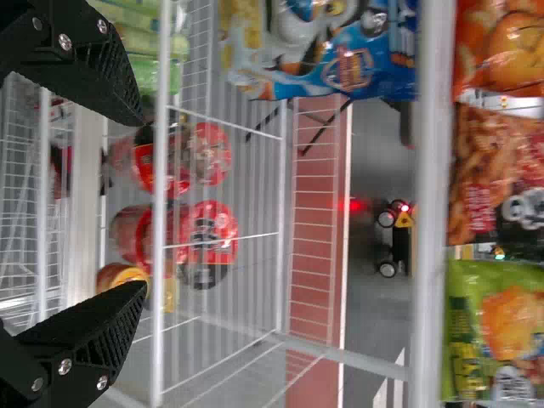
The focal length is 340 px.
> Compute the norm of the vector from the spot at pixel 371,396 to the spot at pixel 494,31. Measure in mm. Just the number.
3884
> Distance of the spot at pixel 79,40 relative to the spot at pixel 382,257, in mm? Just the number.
3778
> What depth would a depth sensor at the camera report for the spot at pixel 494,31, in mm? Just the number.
230
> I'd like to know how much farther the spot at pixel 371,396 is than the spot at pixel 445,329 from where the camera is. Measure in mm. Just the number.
3032
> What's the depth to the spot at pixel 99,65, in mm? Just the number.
125
